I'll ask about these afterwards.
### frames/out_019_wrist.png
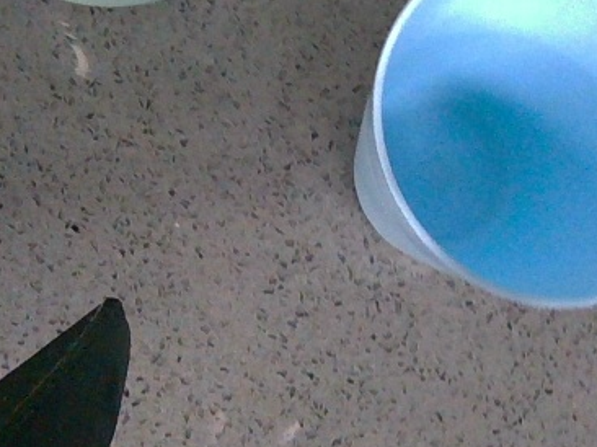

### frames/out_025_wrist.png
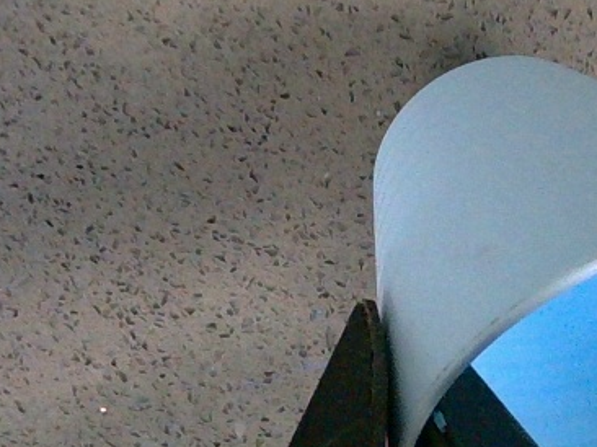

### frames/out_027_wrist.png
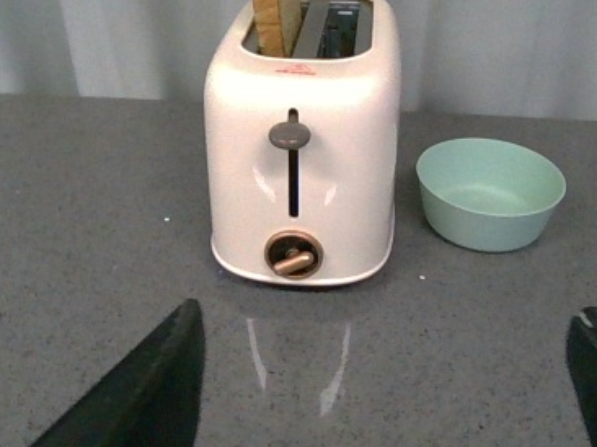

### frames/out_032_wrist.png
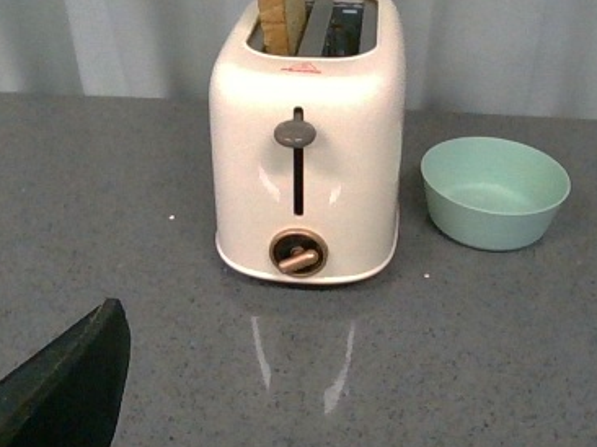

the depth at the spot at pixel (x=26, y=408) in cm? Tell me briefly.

Estimated at 7.6 centimeters.

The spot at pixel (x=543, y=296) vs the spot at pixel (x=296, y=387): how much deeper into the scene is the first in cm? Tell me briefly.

6.6 centimeters.

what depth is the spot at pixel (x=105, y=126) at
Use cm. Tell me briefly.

Around 70.4 centimeters.

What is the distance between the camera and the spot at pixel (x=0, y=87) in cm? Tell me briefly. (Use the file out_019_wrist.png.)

20.1 centimeters or so.

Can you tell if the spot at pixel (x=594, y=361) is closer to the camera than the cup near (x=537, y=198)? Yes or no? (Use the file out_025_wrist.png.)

No

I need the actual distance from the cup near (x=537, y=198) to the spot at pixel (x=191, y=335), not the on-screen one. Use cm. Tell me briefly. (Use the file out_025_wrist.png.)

I get 13.7 centimeters.

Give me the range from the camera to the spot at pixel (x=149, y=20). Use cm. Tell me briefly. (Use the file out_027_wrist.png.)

About 69.5 centimeters from the camera.

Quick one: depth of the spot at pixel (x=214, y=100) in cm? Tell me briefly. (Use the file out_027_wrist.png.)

Depth: 39.8 centimeters.

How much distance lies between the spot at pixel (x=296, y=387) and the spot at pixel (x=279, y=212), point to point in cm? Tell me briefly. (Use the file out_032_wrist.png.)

Straight line: 10.9 centimeters.

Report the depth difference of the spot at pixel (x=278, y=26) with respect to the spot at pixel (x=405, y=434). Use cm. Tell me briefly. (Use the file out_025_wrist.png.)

The spot at pixel (x=278, y=26) sits 10.7 centimeters further back.

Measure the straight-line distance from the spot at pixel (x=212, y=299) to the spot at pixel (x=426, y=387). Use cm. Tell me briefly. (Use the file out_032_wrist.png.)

Roughly 16.1 centimeters.

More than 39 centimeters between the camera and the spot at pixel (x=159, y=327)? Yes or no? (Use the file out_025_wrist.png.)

No

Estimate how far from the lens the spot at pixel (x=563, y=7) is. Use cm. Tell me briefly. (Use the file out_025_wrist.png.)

I'd estimate 17.3 centimeters.

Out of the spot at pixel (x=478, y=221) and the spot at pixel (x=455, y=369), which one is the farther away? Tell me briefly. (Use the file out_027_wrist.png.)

The spot at pixel (x=478, y=221) is the more distant one.

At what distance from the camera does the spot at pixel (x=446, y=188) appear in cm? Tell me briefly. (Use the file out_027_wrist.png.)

Around 56.9 centimeters.

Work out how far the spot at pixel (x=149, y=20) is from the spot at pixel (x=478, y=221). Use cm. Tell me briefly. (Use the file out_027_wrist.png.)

Roughly 42.3 centimeters.

